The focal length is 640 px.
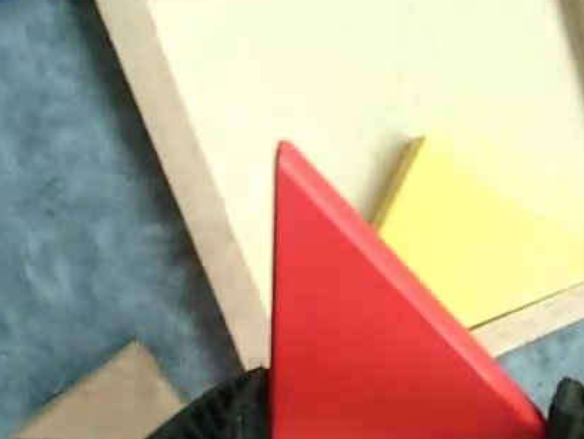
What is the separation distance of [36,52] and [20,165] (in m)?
0.025

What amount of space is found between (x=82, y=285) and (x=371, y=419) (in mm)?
82

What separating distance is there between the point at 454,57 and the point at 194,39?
64mm

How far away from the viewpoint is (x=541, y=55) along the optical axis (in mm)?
167

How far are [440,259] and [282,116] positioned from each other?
0.052 meters

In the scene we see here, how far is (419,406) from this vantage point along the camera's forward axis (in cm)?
10.4

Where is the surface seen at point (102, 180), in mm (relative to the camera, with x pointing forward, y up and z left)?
(155, 9, 44)

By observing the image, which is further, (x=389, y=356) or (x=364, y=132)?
(x=364, y=132)

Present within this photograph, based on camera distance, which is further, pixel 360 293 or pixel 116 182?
pixel 116 182

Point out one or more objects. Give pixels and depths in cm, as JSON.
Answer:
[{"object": "red triangle", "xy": [354, 366], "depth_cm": 10.2}]

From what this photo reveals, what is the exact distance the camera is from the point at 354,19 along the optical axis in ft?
0.524

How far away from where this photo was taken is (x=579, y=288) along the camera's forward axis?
165 mm

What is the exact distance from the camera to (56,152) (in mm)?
153

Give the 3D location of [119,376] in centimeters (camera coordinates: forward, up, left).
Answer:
(14.9, -3.6, 4.0)

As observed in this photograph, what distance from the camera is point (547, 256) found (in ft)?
0.533

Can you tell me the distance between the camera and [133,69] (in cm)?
14.6

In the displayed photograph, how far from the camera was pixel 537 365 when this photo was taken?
0.174 meters
